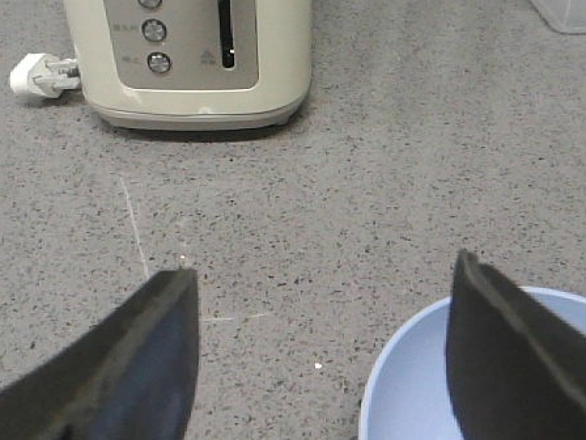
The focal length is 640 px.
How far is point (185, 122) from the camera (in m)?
0.405
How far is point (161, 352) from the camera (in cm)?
9.4
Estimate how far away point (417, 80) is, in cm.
49.4
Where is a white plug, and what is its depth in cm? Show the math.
Location: (41, 76)
Endpoints: (45, 54), (45, 98)
Size in pixels = 98 − 54 = 44 px
Physical size ≈ 3.1 cm
Distance = focal length × physical size ÷ size in pixels = 640 × 3.1 ÷ 44 = 45.1 cm
